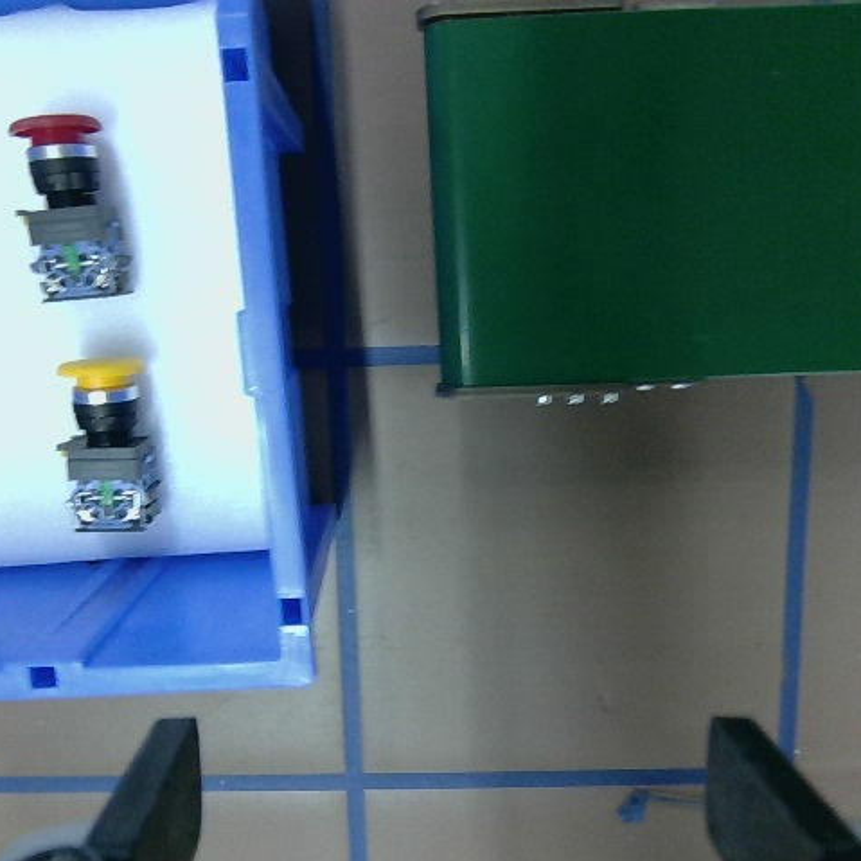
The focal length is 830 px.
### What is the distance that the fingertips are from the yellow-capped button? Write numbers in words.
two hundred seventy millimetres

